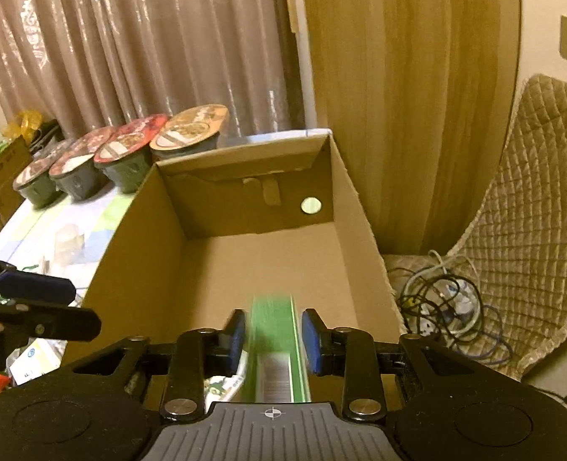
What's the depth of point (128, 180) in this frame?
Around 52.3 centimeters.
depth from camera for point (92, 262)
Estimated at 41.8 centimeters.
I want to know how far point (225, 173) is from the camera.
I'd estimate 35.7 centimeters.
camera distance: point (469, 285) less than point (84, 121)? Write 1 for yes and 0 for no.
1
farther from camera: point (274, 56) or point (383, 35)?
Point (274, 56) is further away.
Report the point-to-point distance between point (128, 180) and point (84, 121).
Around 126.4 centimeters.
